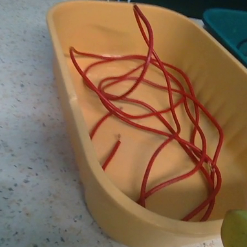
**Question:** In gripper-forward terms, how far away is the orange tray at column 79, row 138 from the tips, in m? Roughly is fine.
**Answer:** 0.05

